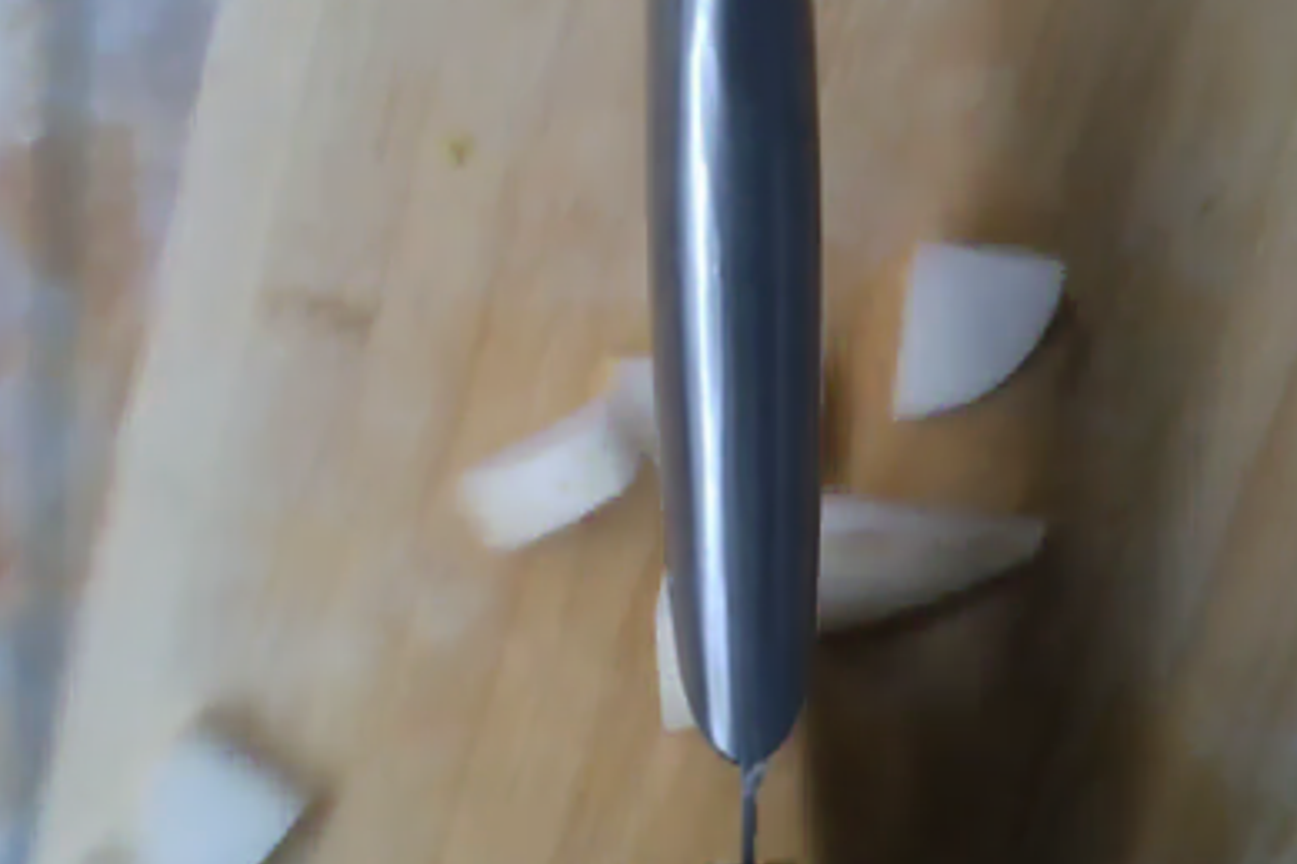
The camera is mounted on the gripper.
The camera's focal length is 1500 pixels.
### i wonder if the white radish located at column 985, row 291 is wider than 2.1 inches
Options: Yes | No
No

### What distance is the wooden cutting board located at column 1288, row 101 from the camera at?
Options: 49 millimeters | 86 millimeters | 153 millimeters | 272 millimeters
272 millimeters

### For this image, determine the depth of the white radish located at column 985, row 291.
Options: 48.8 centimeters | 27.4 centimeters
27.4 centimeters

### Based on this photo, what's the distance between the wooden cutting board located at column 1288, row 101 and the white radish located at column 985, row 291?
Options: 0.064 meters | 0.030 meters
0.064 meters

